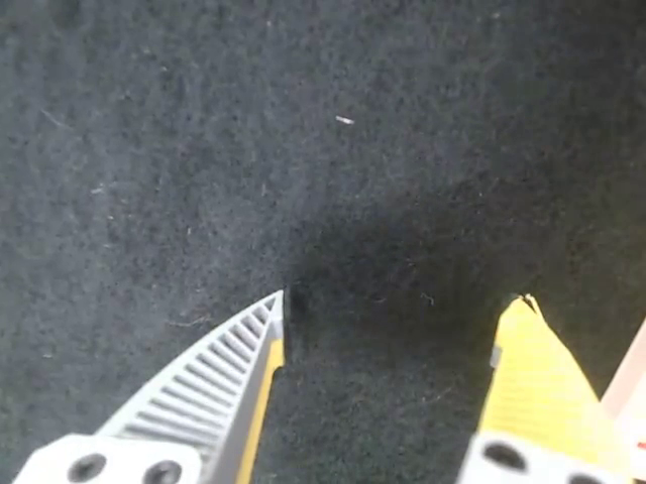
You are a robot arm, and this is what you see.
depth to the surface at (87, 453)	7.1 cm
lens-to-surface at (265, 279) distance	12.3 cm
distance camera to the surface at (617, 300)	12.5 cm
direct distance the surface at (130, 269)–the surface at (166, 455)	6.3 cm
